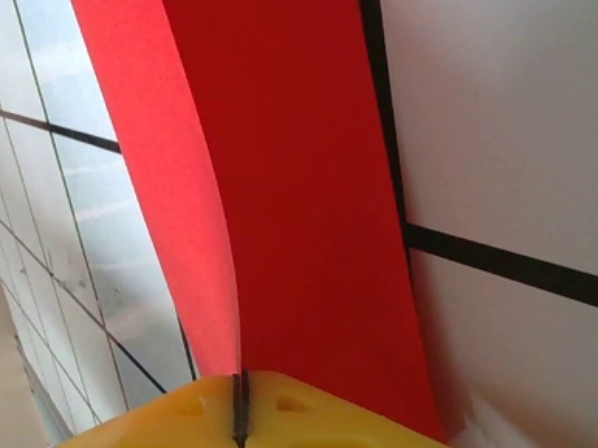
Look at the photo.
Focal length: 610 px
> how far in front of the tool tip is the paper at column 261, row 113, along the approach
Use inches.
around 1 in
